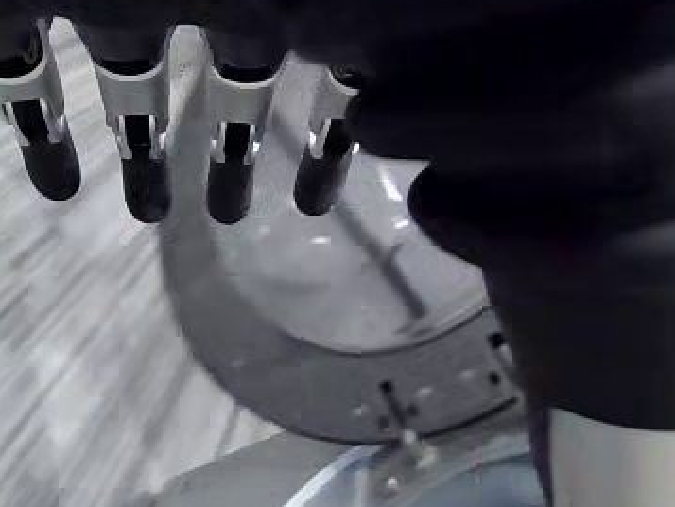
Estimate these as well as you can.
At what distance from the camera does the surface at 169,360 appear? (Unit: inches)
It's 30.9 inches away.
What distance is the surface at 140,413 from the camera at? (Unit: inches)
Looks like 27.3 inches.
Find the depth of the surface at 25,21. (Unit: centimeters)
It's 8.3 centimeters away.
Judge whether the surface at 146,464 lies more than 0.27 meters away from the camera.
Yep
